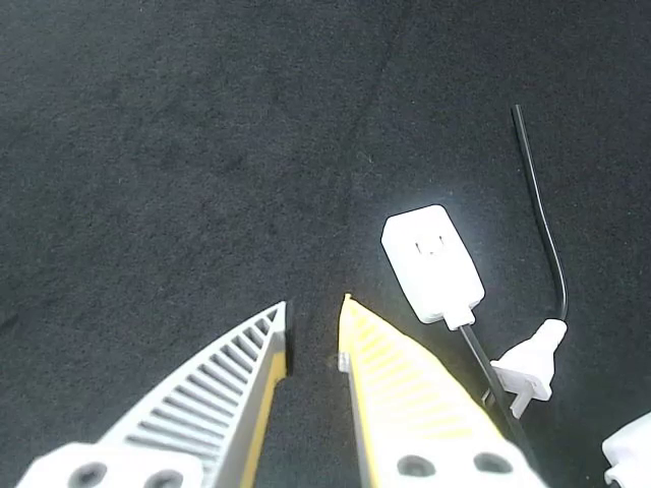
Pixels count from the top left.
in this photo, which way does the corded socket have to slide to end up at the black cloth at 209,158: right or left? Answer in JSON.
=> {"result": "left"}
For reaching the black cloth at 209,158, does the corded socket go up or down in the picture? Answer in JSON.
=> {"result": "up"}
Does the width of the corded socket exceed 0.7 inches? Answer in JSON.
=> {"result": true}
